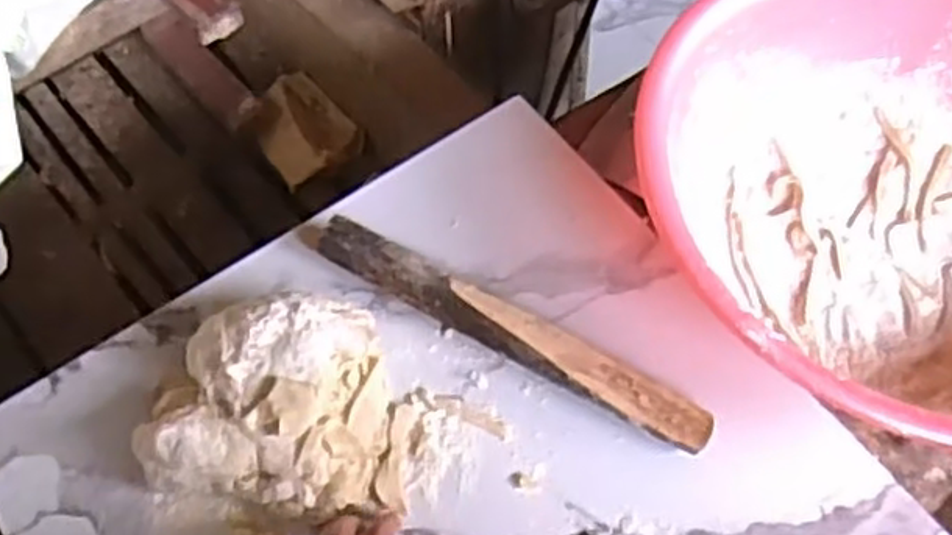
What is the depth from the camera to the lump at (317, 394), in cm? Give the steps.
Edges: (137, 426), (465, 424)
Real size parallel to the image plane ≈ 21.6 cm
Size in the image = √((465 - 137)² + (426 - 424)²) = 328 px
Focal length ≈ 1010 px
Distance from the camera = focal length · real size / size in the image = 1010 · 21.6 / 328 = 66.5 cm
